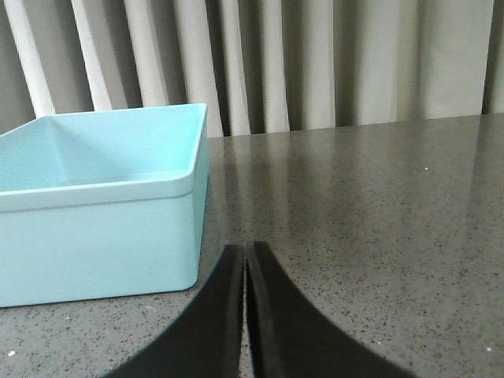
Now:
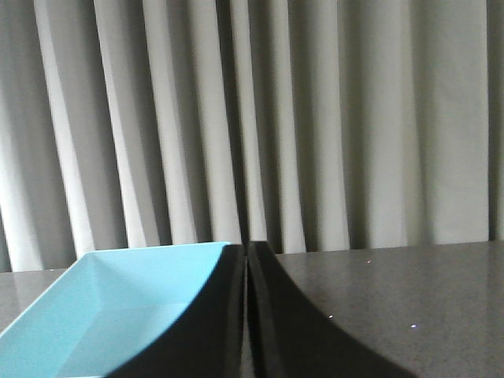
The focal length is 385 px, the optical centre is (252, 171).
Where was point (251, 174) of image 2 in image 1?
[229, 41]
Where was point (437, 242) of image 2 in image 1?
[428, 117]
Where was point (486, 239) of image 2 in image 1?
[479, 113]
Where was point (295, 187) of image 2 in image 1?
[278, 56]
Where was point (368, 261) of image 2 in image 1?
[355, 134]
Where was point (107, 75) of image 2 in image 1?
out of view
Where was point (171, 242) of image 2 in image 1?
hidden
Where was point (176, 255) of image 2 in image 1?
[145, 118]
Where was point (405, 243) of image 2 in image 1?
[394, 120]
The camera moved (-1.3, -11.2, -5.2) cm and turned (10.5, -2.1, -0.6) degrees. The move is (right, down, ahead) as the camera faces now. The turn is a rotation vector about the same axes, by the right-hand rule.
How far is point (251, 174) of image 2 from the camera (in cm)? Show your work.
Match in image 1: (229, 41)
Lens distortion: small
With the camera's turn undone = (229, 41) rotated by (-10.5, 2.1, 0.6) degrees = (245, 116)
Parallax in y = 116 - 174 = -58 px
Pixels from centre = 116 - 171 = -55 px
Depth = (focal length · move down - pixels from centre · move ahead) / parallax = (385 · (-11.2) - (-55) · (-5.2)) / (-58) = (-4312 - 286) / (-58) = -4598 / (-58) = 79.3 cm
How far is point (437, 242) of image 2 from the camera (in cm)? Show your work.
Match in image 1: (428, 117)
Lens distortion: small
With the camera's turn undone = (428, 117) rotated by (-10.5, 2.1, 0.6) degrees = (444, 190)
Parallax in y = 190 - 242 = -52 px
Pixels from centre = 190 - 171 = 19 px
Depth = (focal length · move down - pixels from centre · move ahead) / parallax = (385 · (-11.2) - 19 · (-5.2)) / (-52) = (-4312 - (-98.8)) / (-52) = -4213.2 / (-52) = 81.0 cm
